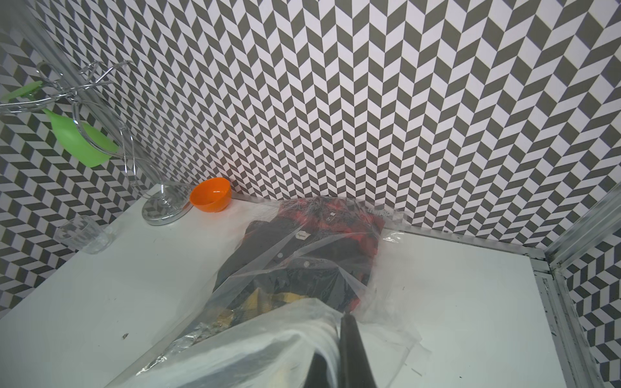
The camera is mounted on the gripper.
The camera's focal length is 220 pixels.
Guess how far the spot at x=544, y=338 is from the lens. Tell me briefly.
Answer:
The depth of the spot at x=544, y=338 is 38.0 cm.
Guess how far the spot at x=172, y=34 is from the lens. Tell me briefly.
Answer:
The depth of the spot at x=172, y=34 is 40.8 cm.
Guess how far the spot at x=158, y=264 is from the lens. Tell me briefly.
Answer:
The depth of the spot at x=158, y=264 is 54.1 cm.
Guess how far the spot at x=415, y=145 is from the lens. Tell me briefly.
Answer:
The depth of the spot at x=415, y=145 is 41.1 cm.
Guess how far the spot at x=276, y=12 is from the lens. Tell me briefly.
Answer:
The depth of the spot at x=276, y=12 is 33.7 cm.
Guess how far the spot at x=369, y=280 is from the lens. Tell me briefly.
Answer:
The depth of the spot at x=369, y=280 is 45.5 cm.
